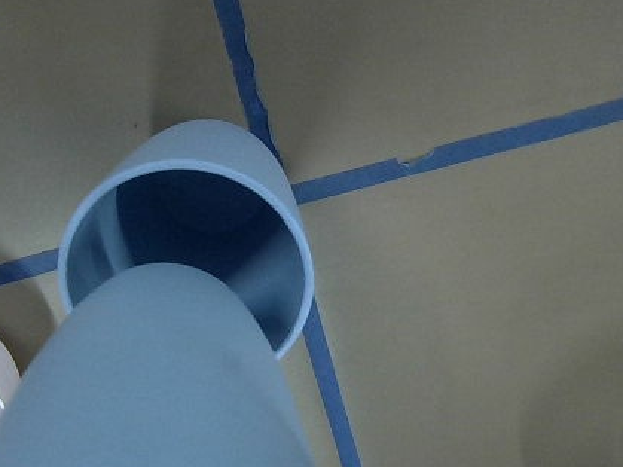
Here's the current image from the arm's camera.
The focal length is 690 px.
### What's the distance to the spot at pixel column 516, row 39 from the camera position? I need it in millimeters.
About 290 millimeters from the camera.

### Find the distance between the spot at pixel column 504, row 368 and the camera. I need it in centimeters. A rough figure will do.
The camera is 35 centimeters from the spot at pixel column 504, row 368.

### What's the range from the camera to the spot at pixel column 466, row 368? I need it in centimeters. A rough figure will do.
Approximately 35 centimeters.

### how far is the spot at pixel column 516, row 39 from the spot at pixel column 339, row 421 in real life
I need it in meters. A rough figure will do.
~0.20 meters

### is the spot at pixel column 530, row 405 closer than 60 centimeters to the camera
yep

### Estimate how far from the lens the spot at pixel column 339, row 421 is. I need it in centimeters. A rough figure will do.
The camera is 36 centimeters from the spot at pixel column 339, row 421.

